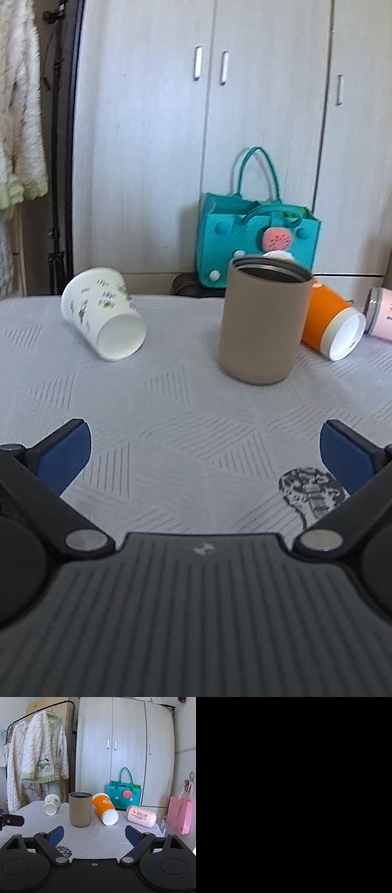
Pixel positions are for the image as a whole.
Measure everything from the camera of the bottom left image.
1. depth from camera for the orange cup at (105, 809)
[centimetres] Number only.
37.3
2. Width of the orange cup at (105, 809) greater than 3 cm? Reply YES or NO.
YES
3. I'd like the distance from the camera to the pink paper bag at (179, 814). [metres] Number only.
0.709
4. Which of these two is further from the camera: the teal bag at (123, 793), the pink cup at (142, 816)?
teal bag
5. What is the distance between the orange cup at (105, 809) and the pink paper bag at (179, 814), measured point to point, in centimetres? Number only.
74.3
